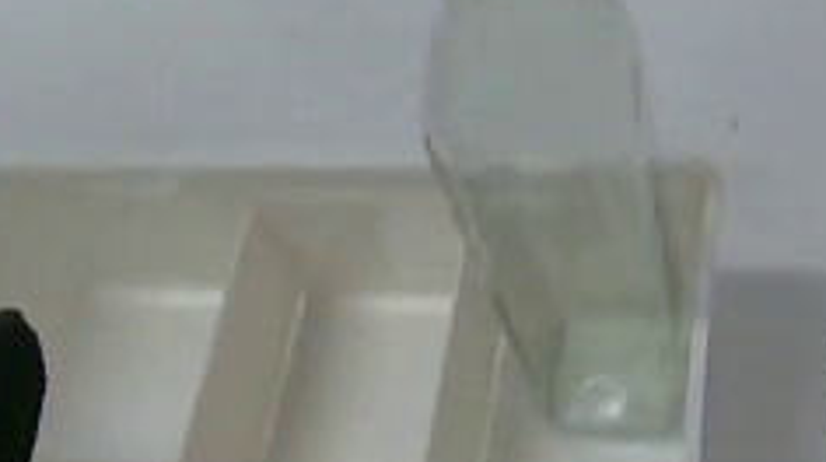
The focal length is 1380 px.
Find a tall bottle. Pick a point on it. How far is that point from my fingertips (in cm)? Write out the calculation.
Where the fingertips would meet: at (435, 346), depth ≈ 14.9 cm
Tall bottle: at (540, 127), depth ≈ 36.3 cm
Forward = object depth - fingertip depth = 36.3 - 14.9 = 21.4 cm
Right of the fingertips ≈ 1.9 cm
Down from the fingertips ≈ -3.0 cm
Total distance = sqrt(forward^2 + right^2 + down^2) = sqrt(21.4^2 + 1.9^2 + (-3.0)^2) = 21.7 cm
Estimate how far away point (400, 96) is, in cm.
61.1
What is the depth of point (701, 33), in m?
0.589
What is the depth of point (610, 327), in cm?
44.2
